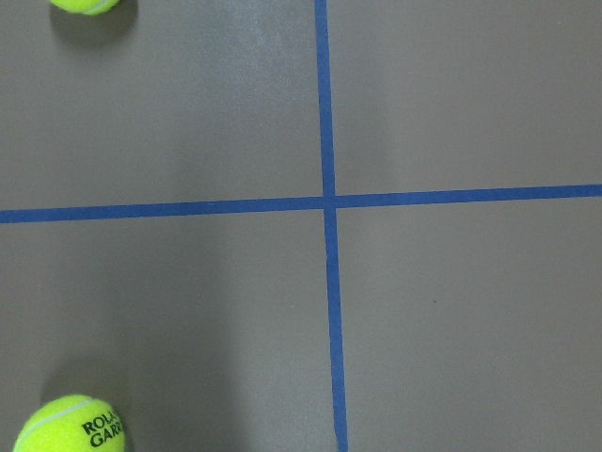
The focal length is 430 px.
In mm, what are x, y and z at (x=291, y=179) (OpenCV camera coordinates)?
(-8, -36, 348)

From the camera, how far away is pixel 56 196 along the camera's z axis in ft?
1.108

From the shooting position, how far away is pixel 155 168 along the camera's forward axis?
0.343 metres

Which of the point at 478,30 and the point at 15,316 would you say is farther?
the point at 478,30

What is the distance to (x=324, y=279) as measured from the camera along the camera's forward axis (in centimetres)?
34.7

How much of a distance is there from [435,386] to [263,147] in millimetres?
236

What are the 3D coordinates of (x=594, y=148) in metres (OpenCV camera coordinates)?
(0.245, -0.064, 0.362)

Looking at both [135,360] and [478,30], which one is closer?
[135,360]

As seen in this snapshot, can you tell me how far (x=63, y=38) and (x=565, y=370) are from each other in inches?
19.11

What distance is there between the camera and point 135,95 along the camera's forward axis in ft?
1.127

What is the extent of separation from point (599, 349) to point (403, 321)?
0.167m

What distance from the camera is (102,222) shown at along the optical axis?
1.112ft

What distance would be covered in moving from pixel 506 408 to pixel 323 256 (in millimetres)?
194

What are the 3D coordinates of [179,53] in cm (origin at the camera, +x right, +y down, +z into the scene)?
(-9.7, -13.7, 34.6)

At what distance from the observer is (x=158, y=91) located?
34.4 centimetres

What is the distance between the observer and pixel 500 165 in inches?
14.07

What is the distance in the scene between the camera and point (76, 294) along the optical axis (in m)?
0.336

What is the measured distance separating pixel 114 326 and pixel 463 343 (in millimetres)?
277

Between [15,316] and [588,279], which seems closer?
[15,316]

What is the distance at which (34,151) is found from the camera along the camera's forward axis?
0.338m

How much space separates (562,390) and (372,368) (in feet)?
0.519
